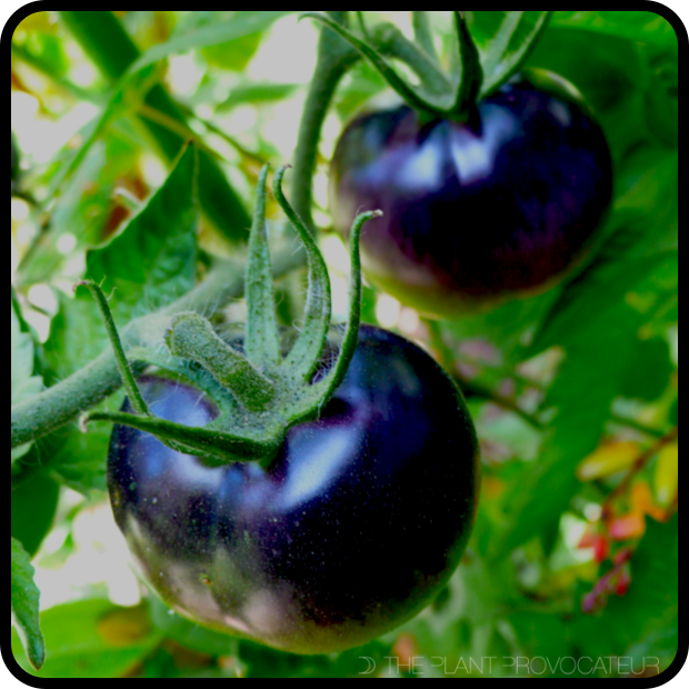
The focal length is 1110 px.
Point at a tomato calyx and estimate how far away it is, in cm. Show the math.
Pixel: (252, 370)
Opposite edges: (163, 441), (379, 212)
Apparent size = √((379 − 163)² + (441 − 212)²) = 315 px
True size ≈ 4.2 cm
Depth = focal length × true size / apparent size = 1110 × 4.2 / 315 = 14.8 cm
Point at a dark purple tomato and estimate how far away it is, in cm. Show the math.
Pixel: (308, 507)
Opposite edges: (135, 557), (478, 460)
Apparent size = √((478 − 135)² + (557 − 460)²) = 356 px
True size ≈ 4.8 cm
Depth = focal length × true size / apparent size = 1110 × 4.8 / 356 = 15.0 cm
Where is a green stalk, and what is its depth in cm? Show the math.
Pixel: (133, 335)
Opposite edges: (11, 437), (300, 252)
Apparent size = √((300 − 11)² + (437 − 252)²) = 343 px
True size ≈ 5.0 cm
Depth = focal length × true size / apparent size = 1110 × 5.0 / 343 = 16.2 cm
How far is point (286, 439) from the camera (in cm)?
14.8
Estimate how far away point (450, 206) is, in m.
0.171
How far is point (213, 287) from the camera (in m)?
0.181
